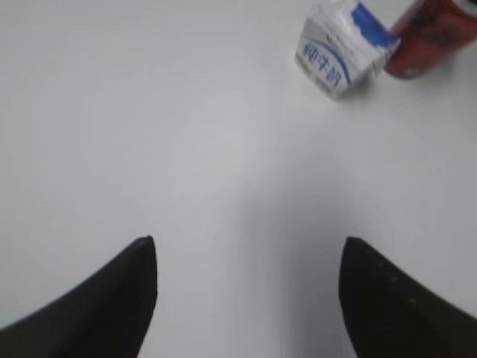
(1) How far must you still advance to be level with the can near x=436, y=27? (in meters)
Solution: 0.182
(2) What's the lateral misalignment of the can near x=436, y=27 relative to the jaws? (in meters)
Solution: right: 0.136
